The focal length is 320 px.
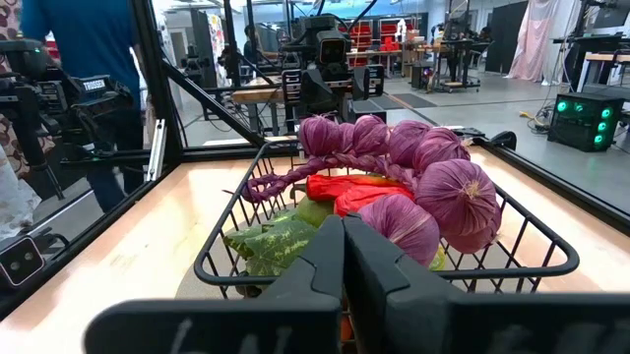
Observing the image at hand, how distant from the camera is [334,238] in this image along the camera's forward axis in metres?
0.085

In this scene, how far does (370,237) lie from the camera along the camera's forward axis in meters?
0.086

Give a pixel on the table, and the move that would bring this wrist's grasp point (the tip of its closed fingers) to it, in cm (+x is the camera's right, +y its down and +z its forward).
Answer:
(148, 228), offset (-26.9, 6.1, 37.6)

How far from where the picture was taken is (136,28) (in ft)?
2.119

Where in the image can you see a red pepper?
(359,189)

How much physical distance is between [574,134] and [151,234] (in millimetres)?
3902

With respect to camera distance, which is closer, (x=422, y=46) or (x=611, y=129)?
(x=611, y=129)

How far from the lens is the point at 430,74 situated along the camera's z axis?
5298 mm

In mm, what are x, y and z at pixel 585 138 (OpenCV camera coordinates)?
(2599, -378, 3027)

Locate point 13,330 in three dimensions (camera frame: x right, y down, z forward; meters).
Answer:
(-0.304, 0.154, 0.316)

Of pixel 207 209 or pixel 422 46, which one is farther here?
pixel 422 46

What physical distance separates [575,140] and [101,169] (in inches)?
153.65

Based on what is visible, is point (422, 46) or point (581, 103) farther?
point (422, 46)

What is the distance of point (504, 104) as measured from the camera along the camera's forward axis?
4.587 metres

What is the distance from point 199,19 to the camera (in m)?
2.879

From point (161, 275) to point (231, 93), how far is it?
1.695 metres

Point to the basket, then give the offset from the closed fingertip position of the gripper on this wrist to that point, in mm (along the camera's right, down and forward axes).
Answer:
(472, 273), offset (77, 35, 67)

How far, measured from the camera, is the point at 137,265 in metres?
0.401

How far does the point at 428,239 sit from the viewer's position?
0.584 feet

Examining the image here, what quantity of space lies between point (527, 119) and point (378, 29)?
2582 mm
